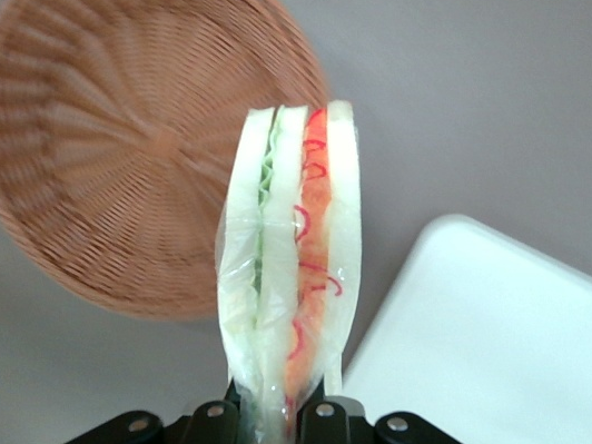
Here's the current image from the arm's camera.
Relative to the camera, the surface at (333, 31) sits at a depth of 371 mm.
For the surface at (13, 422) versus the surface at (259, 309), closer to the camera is the surface at (259, 309).
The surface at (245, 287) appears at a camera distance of 129 mm.
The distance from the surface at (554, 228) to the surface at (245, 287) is 364 mm.
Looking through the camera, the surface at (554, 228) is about 388 mm away.
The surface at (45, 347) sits 451 mm from the camera.
